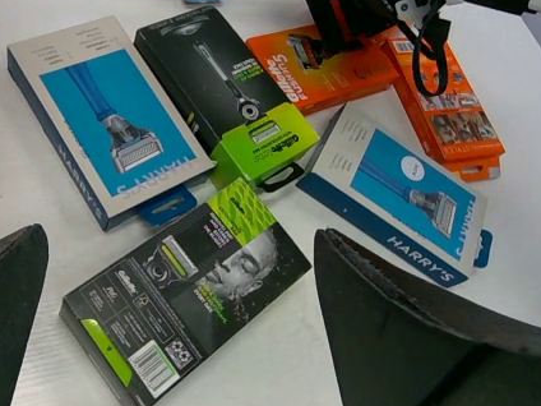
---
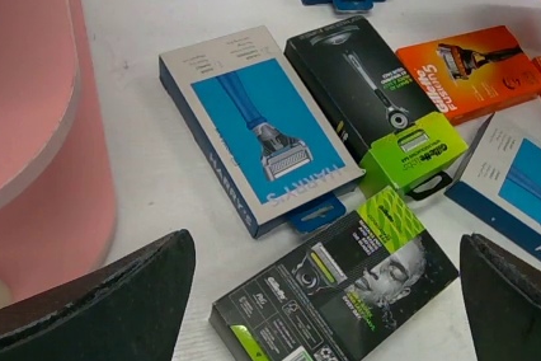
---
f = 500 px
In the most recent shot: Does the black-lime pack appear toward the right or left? right
